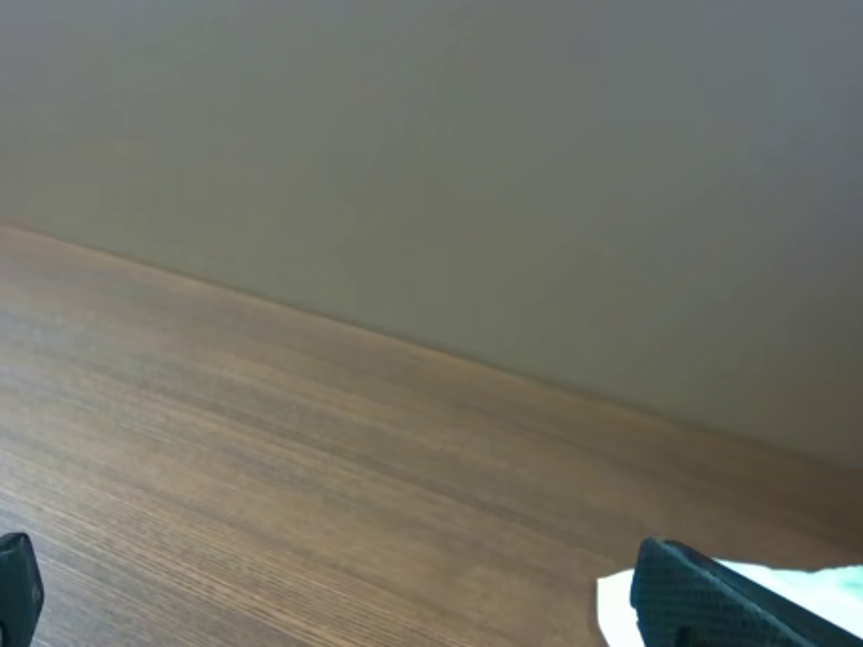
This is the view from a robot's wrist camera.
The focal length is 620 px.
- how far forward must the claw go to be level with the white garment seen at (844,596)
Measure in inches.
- 8.3 in
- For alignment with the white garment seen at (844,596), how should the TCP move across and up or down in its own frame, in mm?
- right 307 mm and down 233 mm
